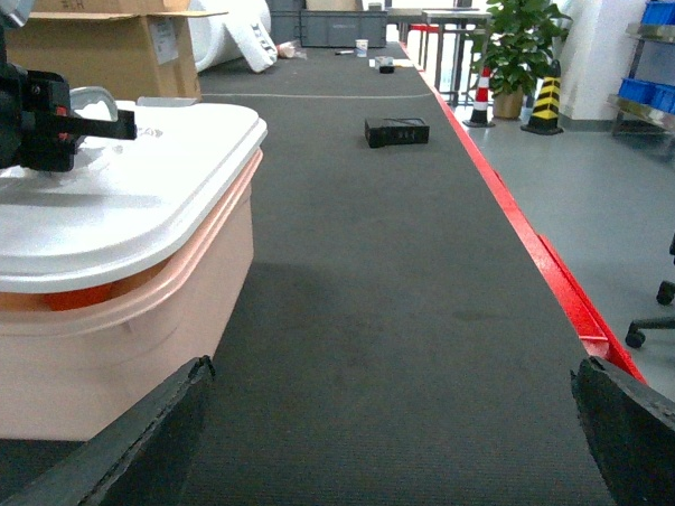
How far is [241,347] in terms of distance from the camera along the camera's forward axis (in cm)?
42.4

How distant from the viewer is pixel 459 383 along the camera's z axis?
38.3 cm

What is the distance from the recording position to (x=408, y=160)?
923mm

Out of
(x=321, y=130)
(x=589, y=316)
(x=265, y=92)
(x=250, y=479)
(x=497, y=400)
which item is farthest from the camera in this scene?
(x=265, y=92)

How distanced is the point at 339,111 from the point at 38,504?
1335 millimetres

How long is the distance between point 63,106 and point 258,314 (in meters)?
0.255

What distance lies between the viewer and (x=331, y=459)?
32.5cm

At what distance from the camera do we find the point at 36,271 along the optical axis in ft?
0.764

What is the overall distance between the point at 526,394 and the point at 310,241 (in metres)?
0.343

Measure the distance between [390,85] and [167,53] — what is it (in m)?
0.817

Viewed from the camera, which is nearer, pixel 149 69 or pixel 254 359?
pixel 254 359

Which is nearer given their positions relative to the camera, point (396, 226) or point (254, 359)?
point (254, 359)

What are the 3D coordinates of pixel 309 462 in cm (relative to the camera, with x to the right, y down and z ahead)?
(-2.1, 15.5, 32.4)

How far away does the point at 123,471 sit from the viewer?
7.0 cm

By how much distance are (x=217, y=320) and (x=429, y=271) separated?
264mm

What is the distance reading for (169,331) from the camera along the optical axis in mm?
292

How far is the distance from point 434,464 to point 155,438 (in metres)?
0.290

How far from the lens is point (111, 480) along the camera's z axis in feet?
0.222

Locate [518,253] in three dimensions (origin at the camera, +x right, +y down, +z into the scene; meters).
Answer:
(0.238, 0.001, 0.582)

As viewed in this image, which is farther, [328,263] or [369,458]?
[328,263]

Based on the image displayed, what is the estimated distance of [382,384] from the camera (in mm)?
383

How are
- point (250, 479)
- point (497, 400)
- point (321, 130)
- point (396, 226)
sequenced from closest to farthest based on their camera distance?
1. point (250, 479)
2. point (497, 400)
3. point (396, 226)
4. point (321, 130)

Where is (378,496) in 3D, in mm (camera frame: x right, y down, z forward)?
(29, 169, 302)
